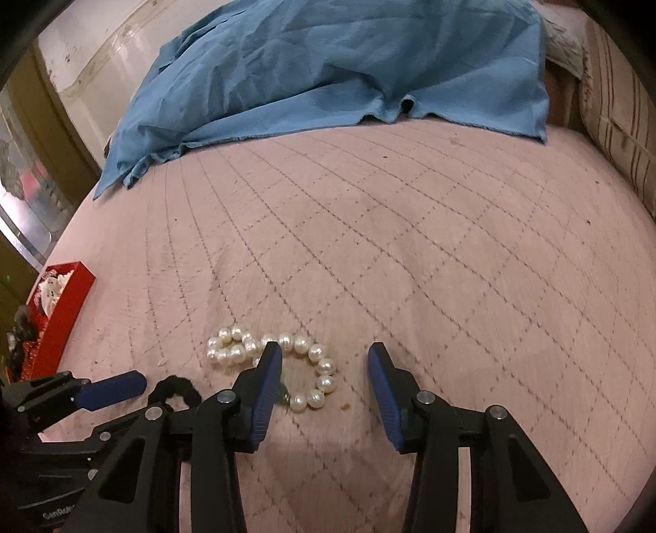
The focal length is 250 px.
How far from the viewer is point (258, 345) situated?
0.14 m

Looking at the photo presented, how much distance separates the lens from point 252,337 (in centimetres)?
14.0

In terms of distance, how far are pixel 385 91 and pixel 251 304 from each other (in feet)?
1.19

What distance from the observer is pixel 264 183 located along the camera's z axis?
237 millimetres

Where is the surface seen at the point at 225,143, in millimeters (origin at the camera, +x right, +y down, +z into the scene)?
(-166, -235, 354)

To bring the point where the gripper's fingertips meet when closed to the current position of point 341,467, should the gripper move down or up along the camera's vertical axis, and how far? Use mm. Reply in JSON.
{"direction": "down", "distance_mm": 48}

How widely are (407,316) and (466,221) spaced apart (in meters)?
0.09

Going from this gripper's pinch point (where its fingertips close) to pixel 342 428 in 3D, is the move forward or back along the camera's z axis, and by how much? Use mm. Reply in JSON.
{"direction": "back", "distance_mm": 26}

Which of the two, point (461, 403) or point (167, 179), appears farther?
point (167, 179)

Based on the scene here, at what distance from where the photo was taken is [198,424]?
0.06 m

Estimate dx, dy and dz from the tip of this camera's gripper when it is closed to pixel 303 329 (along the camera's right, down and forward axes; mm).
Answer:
(-12, -10, 9)

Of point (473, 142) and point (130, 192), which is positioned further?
point (130, 192)

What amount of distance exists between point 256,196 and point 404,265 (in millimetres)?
156

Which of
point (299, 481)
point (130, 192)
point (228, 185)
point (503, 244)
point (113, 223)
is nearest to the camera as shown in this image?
point (299, 481)

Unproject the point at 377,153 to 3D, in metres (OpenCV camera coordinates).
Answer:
(0.055, -0.131, 0.227)

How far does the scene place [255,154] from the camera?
0.946ft

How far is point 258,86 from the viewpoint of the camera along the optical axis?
30.6 centimetres

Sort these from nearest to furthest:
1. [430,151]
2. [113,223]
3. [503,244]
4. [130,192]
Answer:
[503,244] → [430,151] → [113,223] → [130,192]

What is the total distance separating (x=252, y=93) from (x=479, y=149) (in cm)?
35.0

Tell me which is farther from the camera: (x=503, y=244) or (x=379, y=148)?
(x=379, y=148)

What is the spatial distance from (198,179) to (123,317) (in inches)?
8.09

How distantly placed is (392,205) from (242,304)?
5.08 inches

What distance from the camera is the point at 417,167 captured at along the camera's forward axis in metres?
0.20

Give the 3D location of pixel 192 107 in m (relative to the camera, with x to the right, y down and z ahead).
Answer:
(-0.243, -0.325, 0.334)

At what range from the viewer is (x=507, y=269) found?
0.417ft

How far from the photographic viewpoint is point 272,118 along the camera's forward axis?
0.33 m

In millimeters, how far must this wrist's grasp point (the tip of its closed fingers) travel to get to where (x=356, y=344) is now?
16
